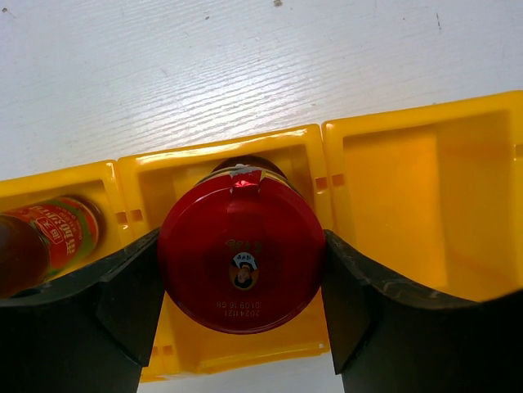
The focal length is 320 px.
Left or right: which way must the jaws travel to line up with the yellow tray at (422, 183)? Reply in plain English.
Looks like right.
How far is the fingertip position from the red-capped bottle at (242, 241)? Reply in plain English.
The fingertips are 3.3 centimeters from the red-capped bottle at (242, 241).
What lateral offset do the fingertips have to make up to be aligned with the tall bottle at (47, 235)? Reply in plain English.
From here, 11.9 centimeters left.
